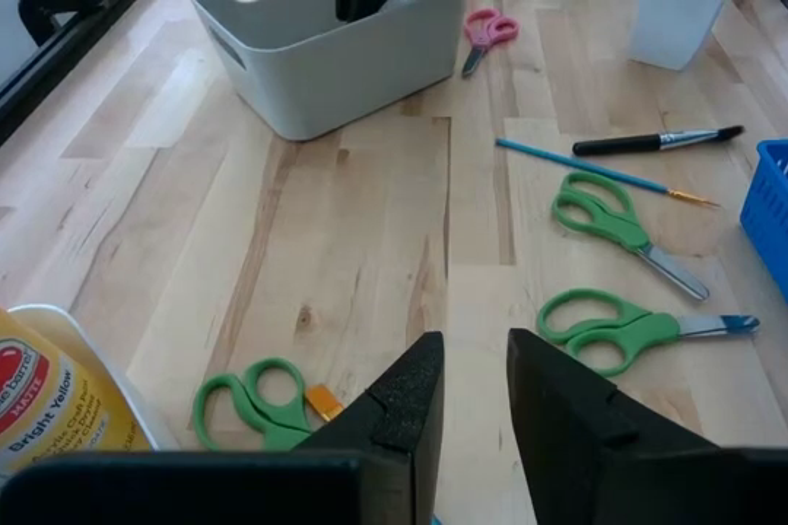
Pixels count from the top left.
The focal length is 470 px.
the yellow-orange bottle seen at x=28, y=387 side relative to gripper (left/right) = Left
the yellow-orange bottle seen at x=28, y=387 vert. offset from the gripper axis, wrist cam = Down by 35 mm
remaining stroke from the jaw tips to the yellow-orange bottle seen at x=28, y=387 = 36 mm
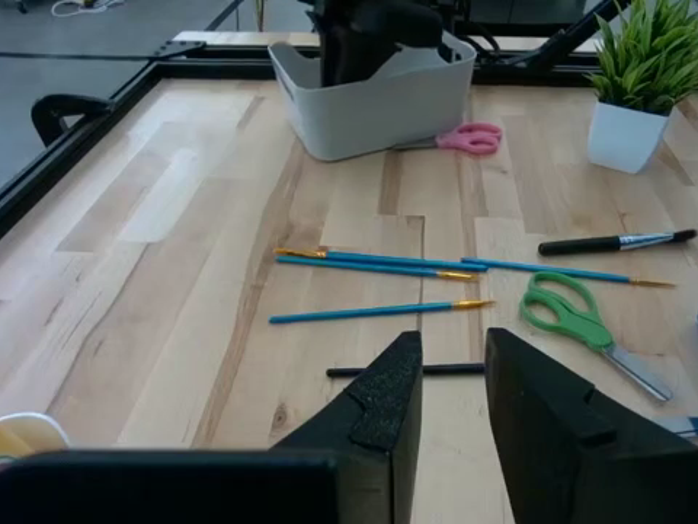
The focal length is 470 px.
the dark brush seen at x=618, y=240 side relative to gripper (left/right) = Right
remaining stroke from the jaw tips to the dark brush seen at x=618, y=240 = 278 mm
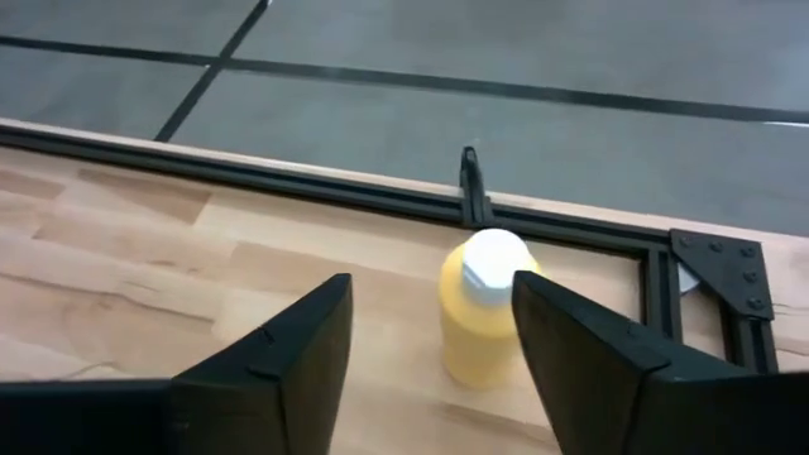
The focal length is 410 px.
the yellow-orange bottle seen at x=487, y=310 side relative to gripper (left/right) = Right
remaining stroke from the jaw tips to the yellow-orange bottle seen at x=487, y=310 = 61 mm
